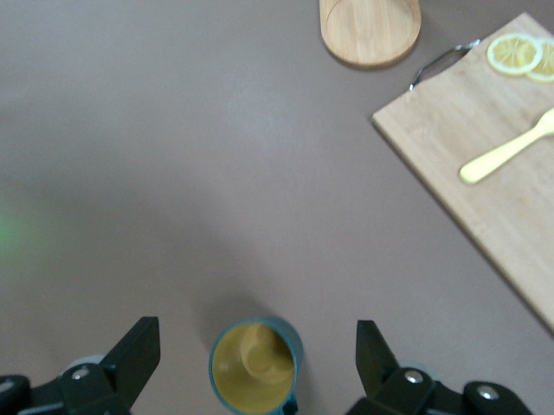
gripper advance needed to reach the handle near x=479, y=168:
9.0 in
the cup separation from fingertips:
9.9 in
the handle near x=479, y=168 left-right relation to gripper:
Right
